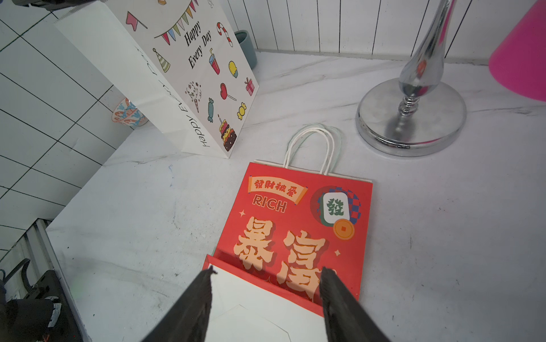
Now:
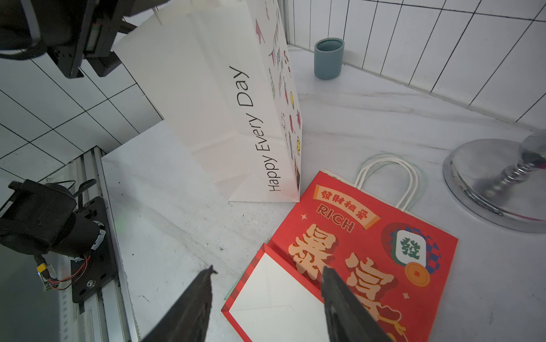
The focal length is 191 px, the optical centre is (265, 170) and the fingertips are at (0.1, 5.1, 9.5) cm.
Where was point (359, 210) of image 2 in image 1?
[289, 188]
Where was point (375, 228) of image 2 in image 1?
[304, 200]
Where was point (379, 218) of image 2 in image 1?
[306, 189]
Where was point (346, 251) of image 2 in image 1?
[283, 232]
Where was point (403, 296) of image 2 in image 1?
[335, 254]
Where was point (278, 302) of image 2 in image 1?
[232, 305]
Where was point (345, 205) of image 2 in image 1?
[276, 188]
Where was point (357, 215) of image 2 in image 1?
[287, 193]
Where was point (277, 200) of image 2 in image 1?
[219, 206]
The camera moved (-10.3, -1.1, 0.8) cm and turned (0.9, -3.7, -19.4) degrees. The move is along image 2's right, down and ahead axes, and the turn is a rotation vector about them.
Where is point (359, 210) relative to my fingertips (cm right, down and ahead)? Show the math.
In image 1: (289, 188)
Lens distortion: small
With the camera's turn undone = (289, 188) rotated by (-0.9, 3.7, 19.4) degrees = (294, 200)
Parallax in x = 294 - 359 = -65 px
Pixels from centre = 294 - 265 = 29 px
Depth = (focal length * move right - pixels from centre * move ahead) / parallax = (191 * (-10.3) - 29 * 0.8) / (-65) = (-1967.3 - 23.2) / (-65) = -1990.5 / (-65) = 30.6 cm
Right of the camera ~ 15.1 cm
Down from the camera ~ 5.9 cm
From the fingertips = (right, down, depth) - fingertips = (15.1, 5.9, 30.6) - (0.1, 5.1, 9.5) = (15.0, 0.8, 21.1) cm
Would closing now pinch that exact spot? no
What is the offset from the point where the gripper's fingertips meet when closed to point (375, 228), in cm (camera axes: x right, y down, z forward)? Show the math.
In image 1: (304, 200)
Lens distortion: small
With the camera's turn undone = (304, 200) rotated by (-0.9, 3.7, 19.4) degrees = (304, 217)
Parallax in x = 304 - 375 = -71 px
Pixels from centre = 304 - 265 = 39 px
Depth = (focal length * move right - pixels from centre * move ahead) / parallax = (191 * (-10.3) - 39 * 0.8) / (-71) = (-1967.3 - 31.2) / (-71) = -1998.5 / (-71) = 28.1 cm
Right of the camera ~ 16.2 cm
Down from the camera ~ 7.9 cm
From the fingertips = (right, down, depth) - fingertips = (16.2, 7.9, 28.1) - (0.1, 5.1, 9.5) = (16.1, 2.8, 18.6) cm
Would closing now pinch that exact spot? no
